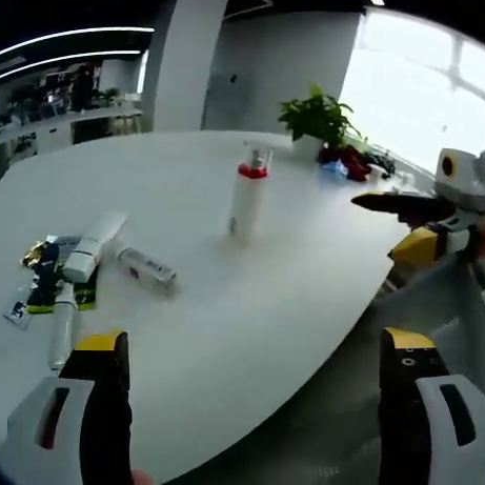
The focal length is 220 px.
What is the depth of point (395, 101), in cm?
154.8
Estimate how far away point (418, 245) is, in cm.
15.3
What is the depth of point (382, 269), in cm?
40.0
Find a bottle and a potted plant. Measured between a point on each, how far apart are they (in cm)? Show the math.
Bottle: at (253, 172), depth ≈ 31.2 cm
Potted plant: at (316, 119), depth ≈ 85.2 cm
Offset across the image ≈ 52.3 cm
Depth offset = 85.2 − 31.2 = 54.0 cm
Straight-line distance = √(offset across the image² + depth offset²) = √(52.3² + 54.0²) = 75.2 cm
